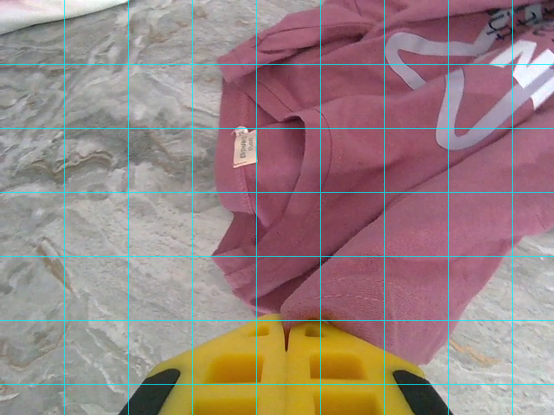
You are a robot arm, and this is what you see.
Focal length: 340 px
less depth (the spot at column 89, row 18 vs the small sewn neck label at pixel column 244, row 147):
the small sewn neck label at pixel column 244, row 147
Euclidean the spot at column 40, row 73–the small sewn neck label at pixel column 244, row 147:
22 cm
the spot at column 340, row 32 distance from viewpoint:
27 cm
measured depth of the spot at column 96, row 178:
27 cm
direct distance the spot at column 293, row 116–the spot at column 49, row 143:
21 cm
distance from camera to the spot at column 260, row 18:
30 cm
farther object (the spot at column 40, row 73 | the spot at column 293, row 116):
the spot at column 40, row 73
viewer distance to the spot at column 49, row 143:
29 cm
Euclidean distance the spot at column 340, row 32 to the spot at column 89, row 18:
24 cm
